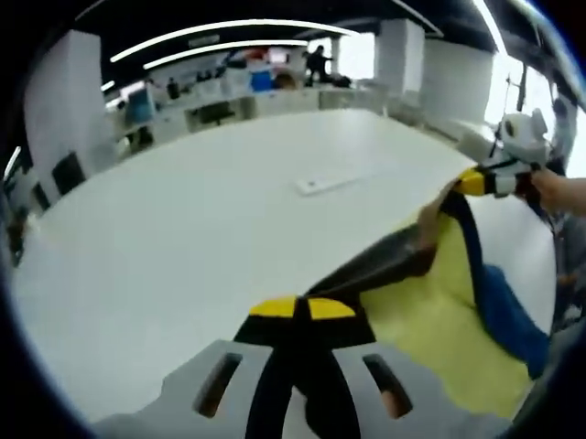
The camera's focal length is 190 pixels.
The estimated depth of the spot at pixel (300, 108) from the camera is 207.6 cm.
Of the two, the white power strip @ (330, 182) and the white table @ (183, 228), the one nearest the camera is the white table.
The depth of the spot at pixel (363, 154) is 48.1 cm.
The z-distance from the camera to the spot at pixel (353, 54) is 449.0 cm.
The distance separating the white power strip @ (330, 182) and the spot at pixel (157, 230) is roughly 33.3 cm.
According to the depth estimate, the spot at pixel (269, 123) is 69.4 cm from the camera.
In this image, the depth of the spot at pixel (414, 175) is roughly 41.0 cm.
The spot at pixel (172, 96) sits 423.0 cm from the camera.
